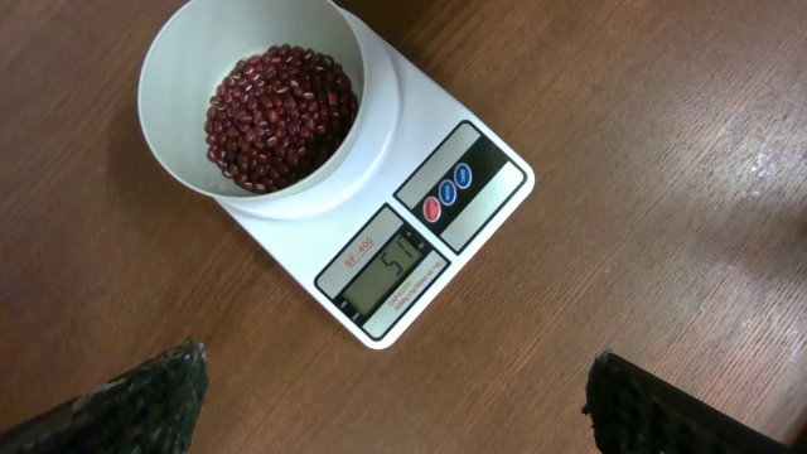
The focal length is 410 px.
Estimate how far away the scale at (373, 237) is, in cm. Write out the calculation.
True size ≈ 15.0 cm
Opposite edges: (286, 270), (444, 92)
Apparent size = √((444 - 286)² + (270 - 92)²) = 238 px
Depth = focal length · true size / apparent size = 410 · 15.0 / 238 = 25.8 cm
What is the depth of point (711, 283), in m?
0.256
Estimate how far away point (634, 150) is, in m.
0.271
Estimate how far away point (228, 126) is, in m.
0.243
